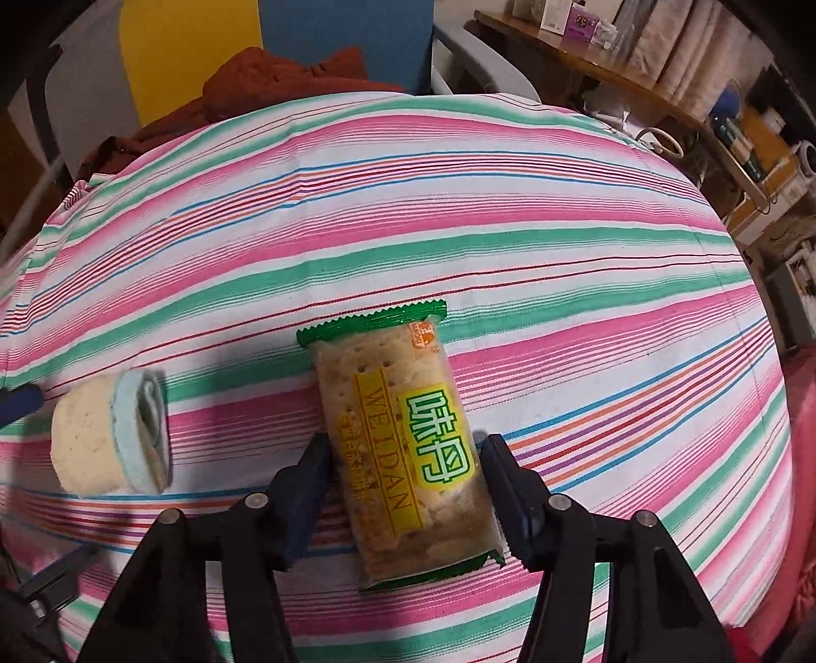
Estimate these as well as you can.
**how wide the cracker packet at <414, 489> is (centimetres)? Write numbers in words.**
Five centimetres.

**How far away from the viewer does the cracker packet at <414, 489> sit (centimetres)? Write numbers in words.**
Ten centimetres.

